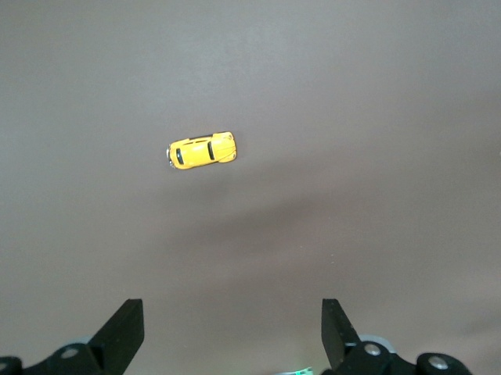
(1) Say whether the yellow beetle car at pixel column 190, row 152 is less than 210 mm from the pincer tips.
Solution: Nope
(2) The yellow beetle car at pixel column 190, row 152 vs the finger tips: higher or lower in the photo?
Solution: Higher
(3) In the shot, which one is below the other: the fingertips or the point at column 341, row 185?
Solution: The fingertips
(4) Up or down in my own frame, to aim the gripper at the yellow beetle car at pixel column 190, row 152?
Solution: Up
